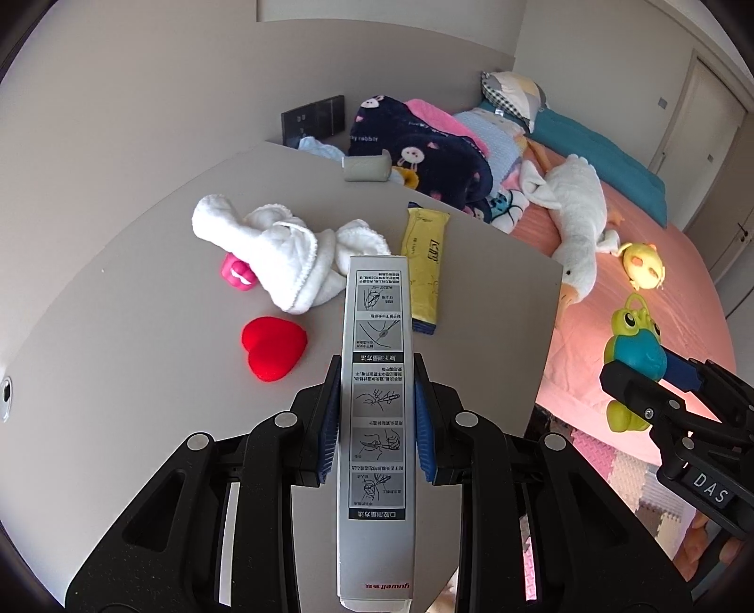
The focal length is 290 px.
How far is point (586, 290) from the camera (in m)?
0.591
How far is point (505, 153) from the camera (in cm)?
77.8
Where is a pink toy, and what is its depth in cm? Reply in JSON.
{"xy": [234, 271], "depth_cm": 20.7}
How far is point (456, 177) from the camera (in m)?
0.467
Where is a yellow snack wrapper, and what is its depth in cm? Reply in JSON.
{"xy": [422, 239], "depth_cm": 26.2}
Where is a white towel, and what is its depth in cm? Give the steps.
Pixel: (302, 267)
Edge pixels: (277, 306), (294, 216)
Size in the image = sqrt((294 - 277)**2 + (306 - 216)**2) = 92 px
Actual size ~ 6.3 cm
Depth = focal length * actual size / size in the image = 290 * 6.3 / 92 = 19.9 cm
